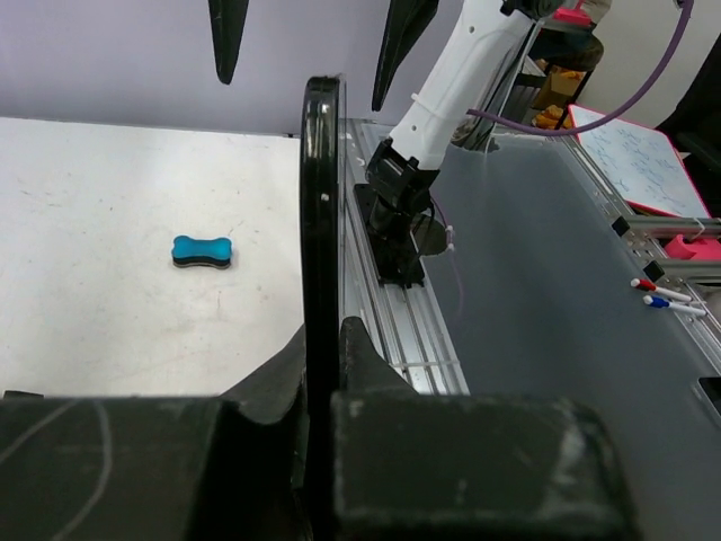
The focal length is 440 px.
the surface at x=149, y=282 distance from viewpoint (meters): 0.541
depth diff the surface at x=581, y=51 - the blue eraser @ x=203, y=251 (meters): 1.038
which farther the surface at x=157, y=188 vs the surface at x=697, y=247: surface at x=697, y=247
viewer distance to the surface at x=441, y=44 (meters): 0.747
